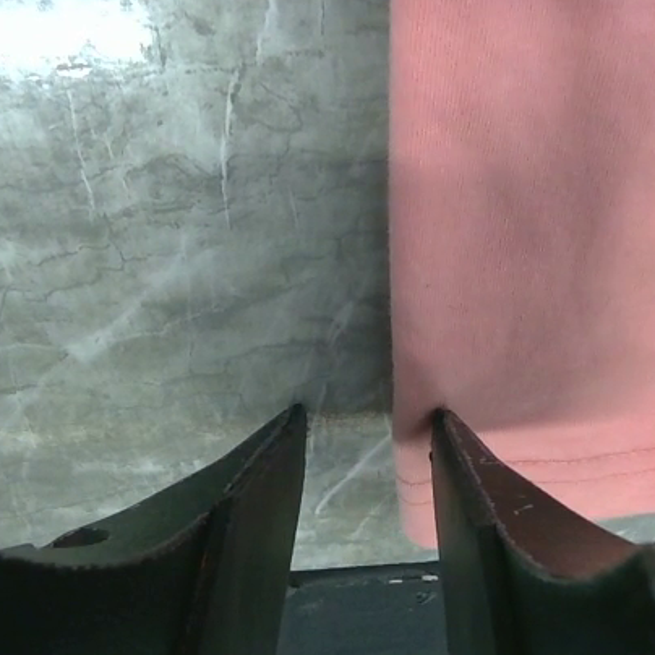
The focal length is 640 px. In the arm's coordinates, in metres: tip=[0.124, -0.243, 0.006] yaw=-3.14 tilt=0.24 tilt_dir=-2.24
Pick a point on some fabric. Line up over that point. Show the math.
Fabric: pixel (649, 151)
Where the gripper would land: (363, 413)
Gap right in the image: about 0.051 m
Gap up in the image: about 0.064 m
Image right, in the arm's axes = (cos(yaw), sin(yaw)) = (cos(-3.14), sin(-3.14)) = (-1.000, -0.002)
Image up, in the arm's axes = (-sin(yaw), cos(yaw)) = (0.002, -1.000)
Move = gap right * image right + gap up * image up = 0.051 * (-1.000, -0.002) + 0.064 * (0.002, -1.000) = (-0.051, -0.064) m
Goal = tip + move = (0.124, -0.243) + (-0.051, -0.064) = (0.073, -0.307) m
Length of the move = sqrt((-0.051)^2 + (-0.064)^2) = 0.082 m
Lined up before moving (within 0.02 m)? 0.082 >= 0.02, so no
